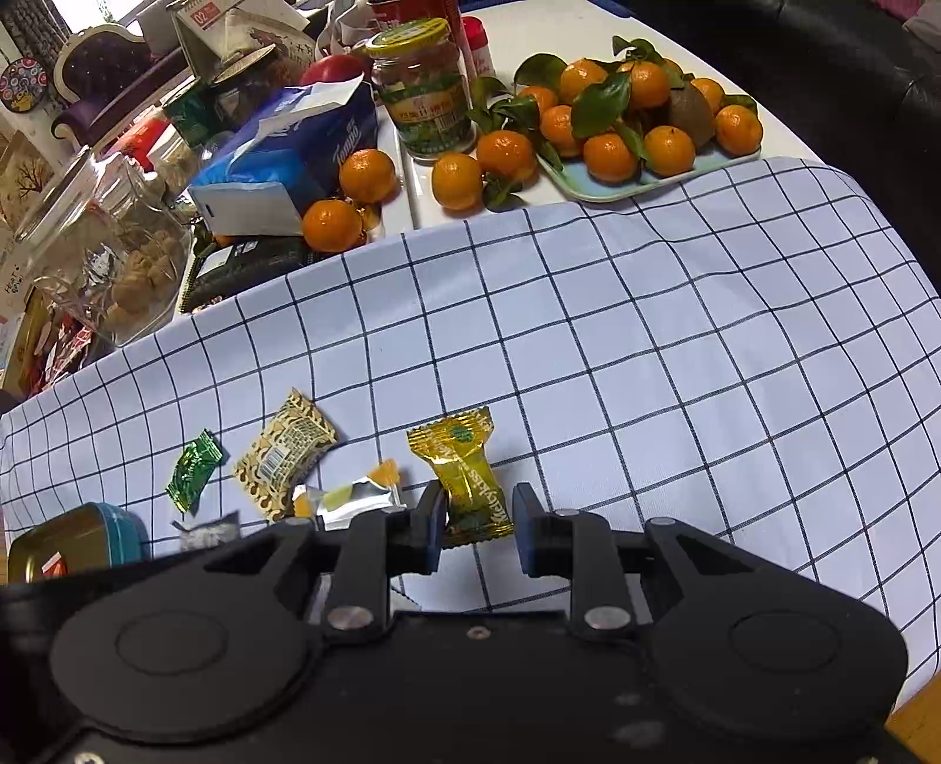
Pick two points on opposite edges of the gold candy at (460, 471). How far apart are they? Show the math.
Real size ≈ 4.7 cm
Opposite edges: (446, 416), (479, 542)
Size in pixels = √((479 − 446)² + (542 − 416)²) = 130 px
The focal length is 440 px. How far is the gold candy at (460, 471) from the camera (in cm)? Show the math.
Distance from the camera = focal length × real size / size in pixels = 440 × 4.7 / 130 = 15.9 cm
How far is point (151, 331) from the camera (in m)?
0.327
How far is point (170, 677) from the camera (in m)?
0.035
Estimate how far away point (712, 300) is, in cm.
23.4
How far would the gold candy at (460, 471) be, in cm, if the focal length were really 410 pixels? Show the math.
Distance from the camera = focal length × real size / size in pixels = 410 × 4.7 / 130 = 14.8 cm
